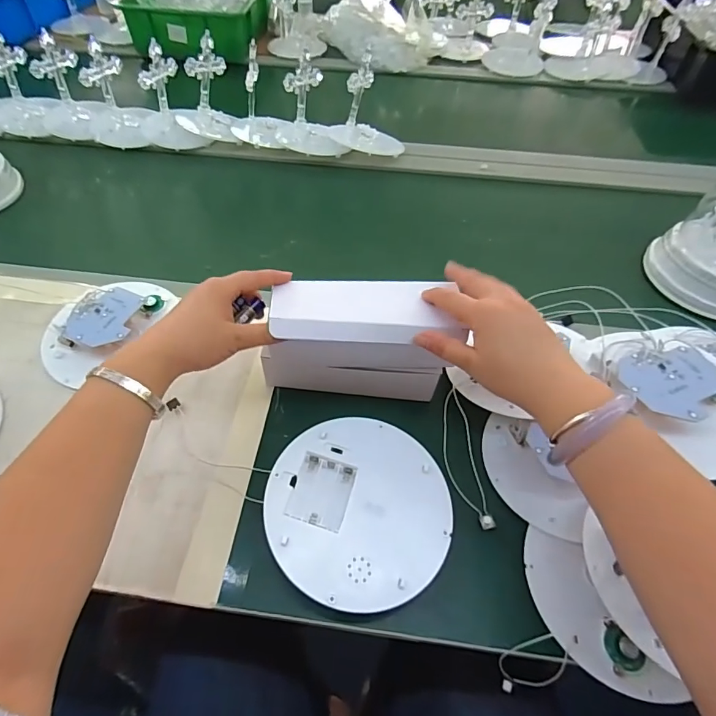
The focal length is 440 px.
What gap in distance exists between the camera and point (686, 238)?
0.567 meters

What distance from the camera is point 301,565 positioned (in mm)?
340

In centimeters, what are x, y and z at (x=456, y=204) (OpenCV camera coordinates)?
(15.9, -25.2, 73.2)

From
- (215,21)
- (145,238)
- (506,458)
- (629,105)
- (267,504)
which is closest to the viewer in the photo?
(267,504)

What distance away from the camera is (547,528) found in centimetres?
38.8

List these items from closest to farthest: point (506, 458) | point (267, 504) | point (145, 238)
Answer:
point (267, 504)
point (506, 458)
point (145, 238)

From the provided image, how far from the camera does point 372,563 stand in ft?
1.138

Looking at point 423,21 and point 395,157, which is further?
point 423,21

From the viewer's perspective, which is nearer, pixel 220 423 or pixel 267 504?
pixel 267 504

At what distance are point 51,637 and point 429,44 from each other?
1.092 meters

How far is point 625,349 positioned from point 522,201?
35.4cm

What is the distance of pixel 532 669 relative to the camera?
368 millimetres

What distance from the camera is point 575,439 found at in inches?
11.79

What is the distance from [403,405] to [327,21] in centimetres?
88.2

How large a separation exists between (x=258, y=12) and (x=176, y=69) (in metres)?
0.377

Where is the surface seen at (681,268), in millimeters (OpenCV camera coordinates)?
(389, -109, 557)

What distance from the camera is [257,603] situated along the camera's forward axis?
0.354 metres

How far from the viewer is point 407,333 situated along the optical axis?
15.09 inches

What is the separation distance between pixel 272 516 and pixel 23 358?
329 millimetres

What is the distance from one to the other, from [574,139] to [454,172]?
0.503m

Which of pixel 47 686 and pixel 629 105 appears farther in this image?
pixel 629 105

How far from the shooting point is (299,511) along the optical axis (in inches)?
14.37

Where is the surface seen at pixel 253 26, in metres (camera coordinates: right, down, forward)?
(-0.217, -0.686, 0.894)
